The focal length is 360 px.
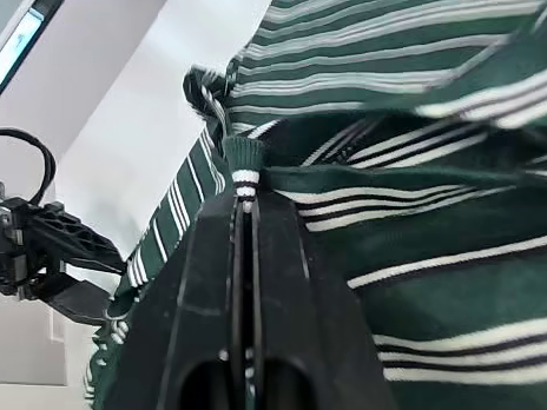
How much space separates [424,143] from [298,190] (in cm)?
3.4

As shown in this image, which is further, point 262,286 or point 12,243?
point 12,243

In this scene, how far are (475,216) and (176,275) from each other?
6.6cm

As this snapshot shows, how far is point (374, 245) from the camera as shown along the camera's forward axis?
91 mm

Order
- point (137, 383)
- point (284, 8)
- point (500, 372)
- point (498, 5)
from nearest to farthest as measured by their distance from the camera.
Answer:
1. point (137, 383)
2. point (500, 372)
3. point (498, 5)
4. point (284, 8)

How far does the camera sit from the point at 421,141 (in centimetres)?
9.8

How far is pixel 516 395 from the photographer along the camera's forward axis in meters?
0.08

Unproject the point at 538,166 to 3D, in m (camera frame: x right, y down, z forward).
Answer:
(0.057, -0.008, 0.084)

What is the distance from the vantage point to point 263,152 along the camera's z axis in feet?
0.32

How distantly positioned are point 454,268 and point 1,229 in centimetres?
28.8

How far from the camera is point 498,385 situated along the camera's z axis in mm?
81

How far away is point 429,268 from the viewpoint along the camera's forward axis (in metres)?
0.08

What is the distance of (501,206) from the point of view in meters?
0.08

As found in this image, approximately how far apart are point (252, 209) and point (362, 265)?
0.03m

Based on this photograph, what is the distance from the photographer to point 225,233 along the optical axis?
72 mm

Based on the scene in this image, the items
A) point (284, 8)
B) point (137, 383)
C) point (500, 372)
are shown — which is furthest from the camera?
point (284, 8)

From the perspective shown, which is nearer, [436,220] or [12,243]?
[436,220]

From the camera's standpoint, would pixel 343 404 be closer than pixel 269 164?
Yes

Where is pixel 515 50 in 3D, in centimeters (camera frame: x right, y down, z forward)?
(5.7, -3.7, 9.0)

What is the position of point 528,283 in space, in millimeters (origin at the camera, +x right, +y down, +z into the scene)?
(52, 16, 80)

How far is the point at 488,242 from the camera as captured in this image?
0.08 metres

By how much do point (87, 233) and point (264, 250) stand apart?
0.812 ft

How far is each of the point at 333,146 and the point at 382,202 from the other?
0.083ft
